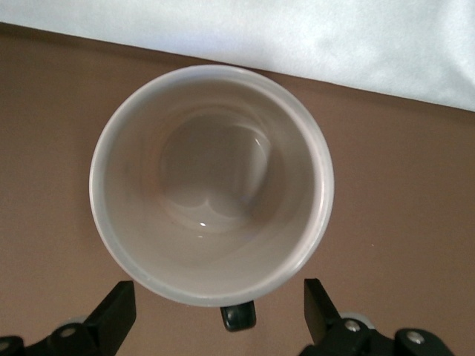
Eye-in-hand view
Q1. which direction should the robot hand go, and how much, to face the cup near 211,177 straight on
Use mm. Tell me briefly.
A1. About 8 millimeters to the left and 56 millimeters up.

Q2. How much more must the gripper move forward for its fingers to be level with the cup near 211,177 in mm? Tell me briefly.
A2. Looks like 41 millimeters.

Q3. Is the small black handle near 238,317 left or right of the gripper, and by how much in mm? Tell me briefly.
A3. Approximately 10 millimeters to the right.

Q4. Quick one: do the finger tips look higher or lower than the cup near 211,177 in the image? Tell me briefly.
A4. In the image, the finger tips appear lower than the cup near 211,177.

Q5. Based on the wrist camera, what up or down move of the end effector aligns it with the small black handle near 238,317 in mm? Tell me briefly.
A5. Just 5 millimeters down.

